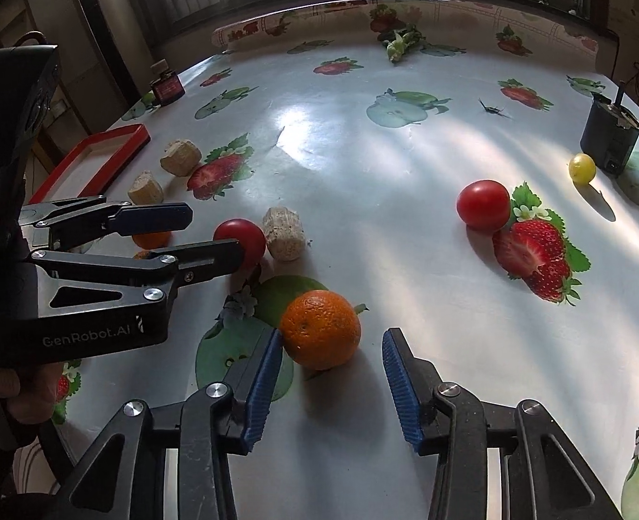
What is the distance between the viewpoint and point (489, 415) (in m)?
0.07

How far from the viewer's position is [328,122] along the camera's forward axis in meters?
0.27

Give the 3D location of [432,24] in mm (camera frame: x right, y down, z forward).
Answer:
(223, -479, 413)

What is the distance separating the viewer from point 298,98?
316 millimetres

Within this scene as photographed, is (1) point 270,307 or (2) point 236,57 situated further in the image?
(2) point 236,57

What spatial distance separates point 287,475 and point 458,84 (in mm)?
406

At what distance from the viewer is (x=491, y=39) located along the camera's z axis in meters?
0.37

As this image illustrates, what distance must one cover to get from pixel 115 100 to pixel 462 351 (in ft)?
8.23

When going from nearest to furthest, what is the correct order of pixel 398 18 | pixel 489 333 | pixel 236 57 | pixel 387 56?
1. pixel 489 333
2. pixel 387 56
3. pixel 398 18
4. pixel 236 57

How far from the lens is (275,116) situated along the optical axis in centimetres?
29.6

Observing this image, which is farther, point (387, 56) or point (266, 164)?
point (387, 56)

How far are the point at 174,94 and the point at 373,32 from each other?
422mm

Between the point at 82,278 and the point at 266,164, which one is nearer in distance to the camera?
the point at 82,278

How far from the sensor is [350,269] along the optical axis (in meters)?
0.17

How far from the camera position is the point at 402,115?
252 mm

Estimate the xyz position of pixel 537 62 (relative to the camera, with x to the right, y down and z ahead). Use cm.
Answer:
(39.6, -36.5, 32.5)

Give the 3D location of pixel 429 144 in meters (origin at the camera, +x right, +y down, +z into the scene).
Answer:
(0.091, -0.097, 0.219)

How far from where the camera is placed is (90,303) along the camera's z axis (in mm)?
77

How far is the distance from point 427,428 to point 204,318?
0.469 ft

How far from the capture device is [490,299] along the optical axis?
0.14 m

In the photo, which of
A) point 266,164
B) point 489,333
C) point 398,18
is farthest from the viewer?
point 398,18

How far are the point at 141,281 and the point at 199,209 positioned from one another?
14.0cm

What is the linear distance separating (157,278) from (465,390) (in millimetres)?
119
